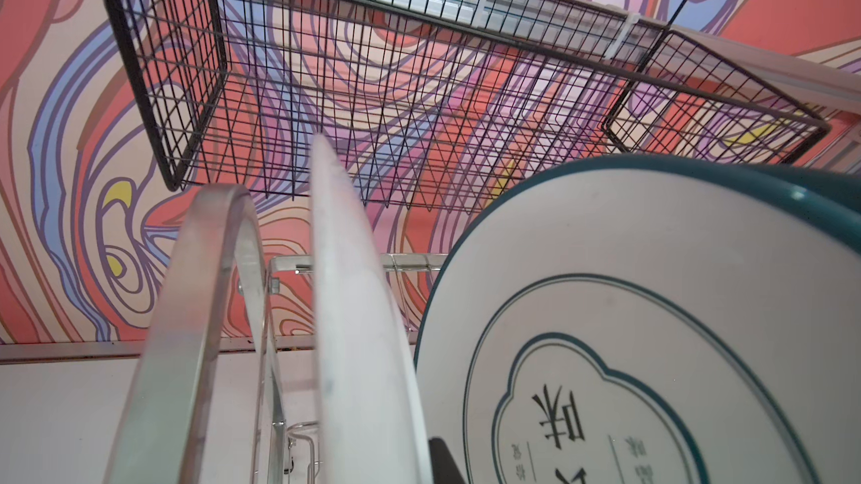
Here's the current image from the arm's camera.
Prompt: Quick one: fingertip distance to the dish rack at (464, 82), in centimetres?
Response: My estimate: 34.4 cm.

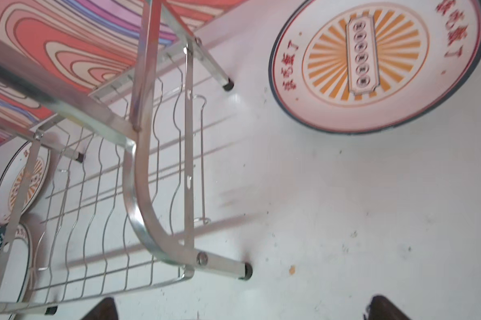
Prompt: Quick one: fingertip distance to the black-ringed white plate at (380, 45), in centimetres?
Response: My estimate: 29.3 cm.

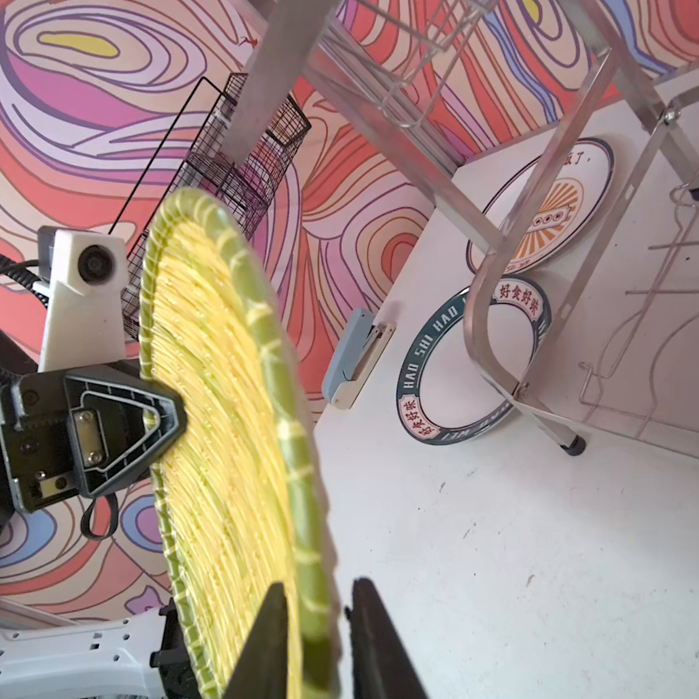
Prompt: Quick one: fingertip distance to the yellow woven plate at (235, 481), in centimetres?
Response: My estimate: 6.8 cm.

